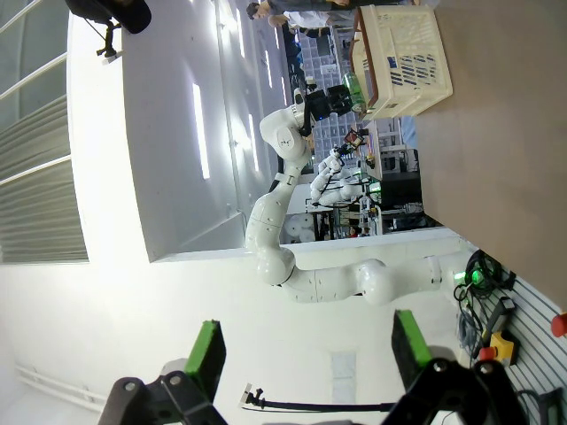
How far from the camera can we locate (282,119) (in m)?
1.00

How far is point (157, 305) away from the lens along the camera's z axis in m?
1.79

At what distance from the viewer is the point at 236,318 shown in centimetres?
164.8

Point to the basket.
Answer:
(399, 53)

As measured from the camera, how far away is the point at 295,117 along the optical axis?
0.98 metres

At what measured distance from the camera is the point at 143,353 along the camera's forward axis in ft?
6.16

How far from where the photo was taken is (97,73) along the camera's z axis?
2.13m

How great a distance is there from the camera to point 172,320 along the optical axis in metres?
1.77
